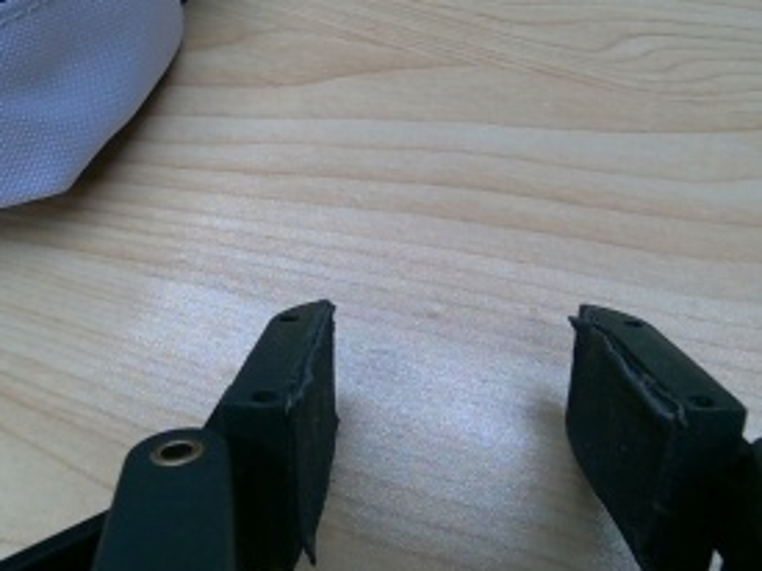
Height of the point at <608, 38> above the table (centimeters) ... 0.0
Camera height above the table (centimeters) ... 10.3
